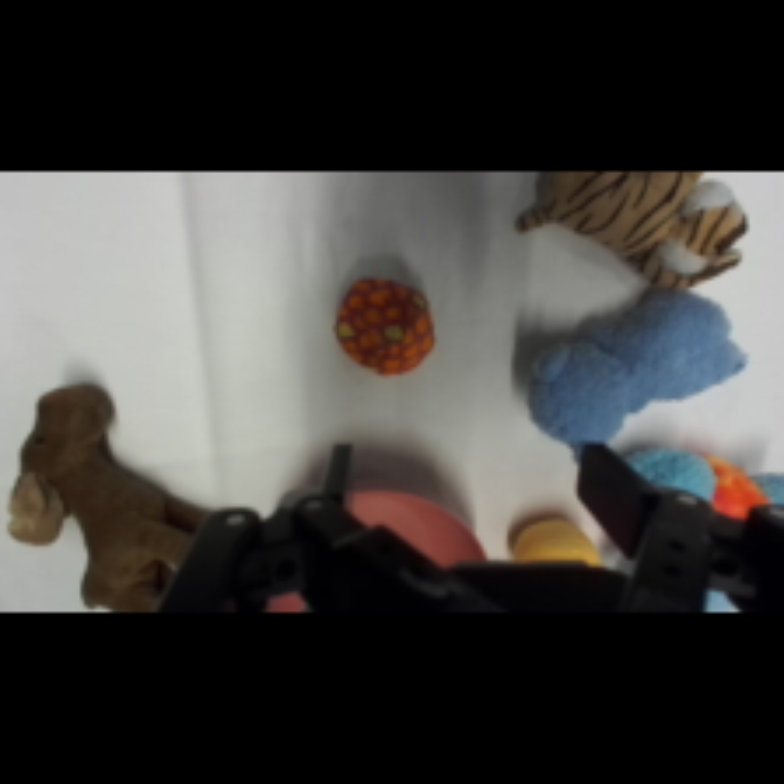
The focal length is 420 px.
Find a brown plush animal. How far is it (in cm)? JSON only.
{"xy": [677, 229], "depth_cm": 26.7}
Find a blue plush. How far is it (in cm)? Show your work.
Position in the image: (673, 344)
Edges: (532, 416), (725, 317)
Span in the image = √((725 - 532)² + (416 - 317)²) = 217 px
True span ≈ 14.6 cm
Distance from the camera = focal length × true span / span in the image = 420 × 14.6 / 217 = 28.3 cm
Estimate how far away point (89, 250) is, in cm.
30.4
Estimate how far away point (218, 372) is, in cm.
33.2
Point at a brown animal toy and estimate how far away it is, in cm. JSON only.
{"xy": [138, 533], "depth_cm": 31.2}
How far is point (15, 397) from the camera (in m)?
0.331
